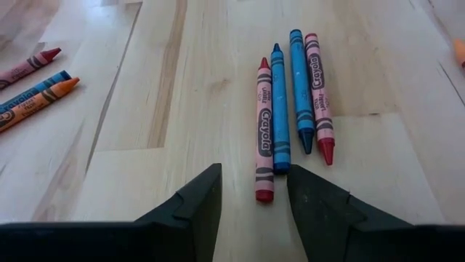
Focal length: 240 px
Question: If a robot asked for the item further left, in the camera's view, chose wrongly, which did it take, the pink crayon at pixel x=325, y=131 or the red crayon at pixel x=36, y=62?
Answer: The pink crayon

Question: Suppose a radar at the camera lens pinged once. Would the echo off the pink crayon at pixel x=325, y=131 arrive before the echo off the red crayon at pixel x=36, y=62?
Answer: Yes

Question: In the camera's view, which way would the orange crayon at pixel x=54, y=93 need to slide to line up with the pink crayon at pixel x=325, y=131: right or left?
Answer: Right

